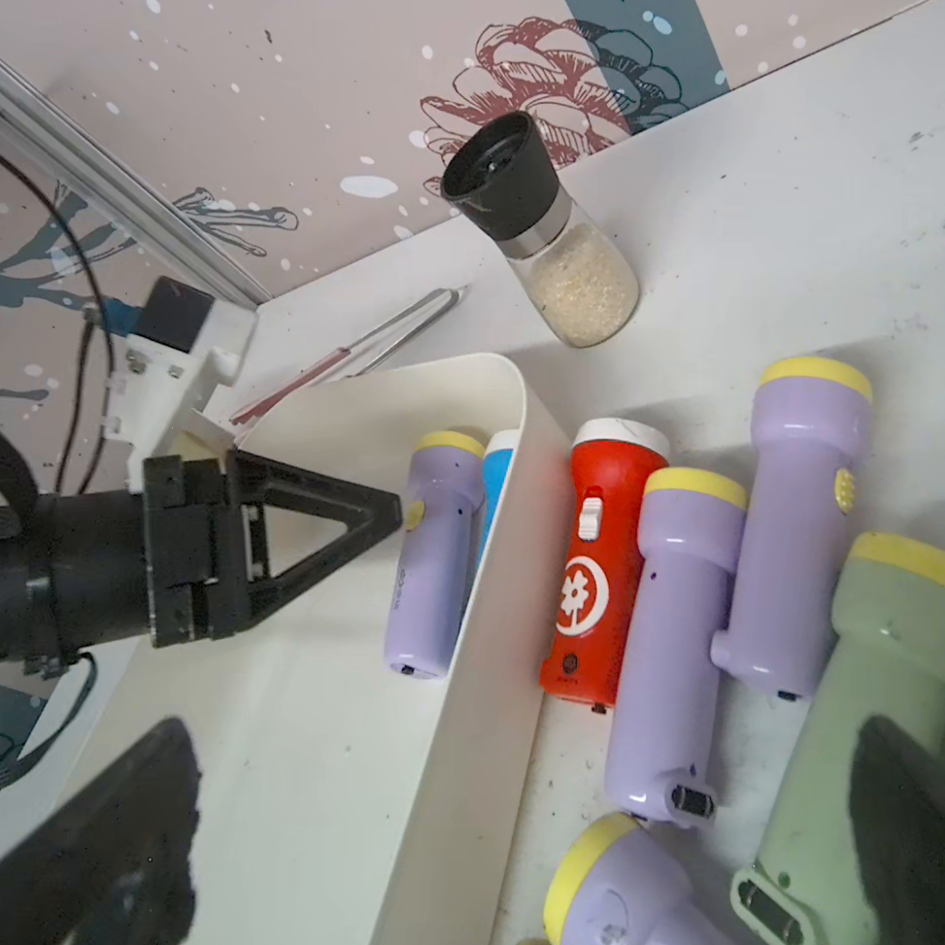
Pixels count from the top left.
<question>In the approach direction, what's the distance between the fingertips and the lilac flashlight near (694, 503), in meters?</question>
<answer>Approximately 0.154 m.</answer>
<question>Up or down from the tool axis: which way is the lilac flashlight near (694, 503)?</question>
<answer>Down.</answer>
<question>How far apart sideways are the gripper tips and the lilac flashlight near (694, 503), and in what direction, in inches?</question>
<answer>2.7 in to the right.</answer>
